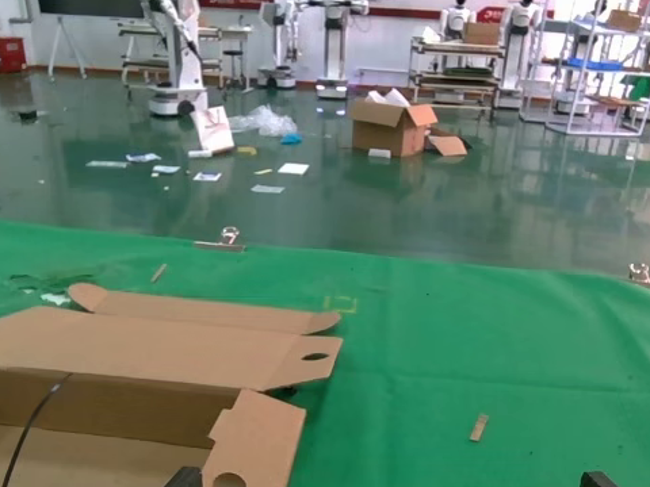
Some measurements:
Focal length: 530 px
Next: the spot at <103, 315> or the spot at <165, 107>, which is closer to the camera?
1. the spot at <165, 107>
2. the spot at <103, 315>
2.
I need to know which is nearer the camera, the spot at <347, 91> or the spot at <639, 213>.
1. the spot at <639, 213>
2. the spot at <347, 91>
1.
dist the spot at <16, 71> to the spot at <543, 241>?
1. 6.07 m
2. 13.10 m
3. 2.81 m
1.
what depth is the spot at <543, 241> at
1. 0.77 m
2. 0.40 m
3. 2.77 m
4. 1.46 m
3.
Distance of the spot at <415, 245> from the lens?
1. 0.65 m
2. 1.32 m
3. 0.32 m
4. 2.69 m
4.
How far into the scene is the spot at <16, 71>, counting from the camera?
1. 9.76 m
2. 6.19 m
2.
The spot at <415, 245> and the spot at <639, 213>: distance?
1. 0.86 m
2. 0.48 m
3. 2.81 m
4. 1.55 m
4.
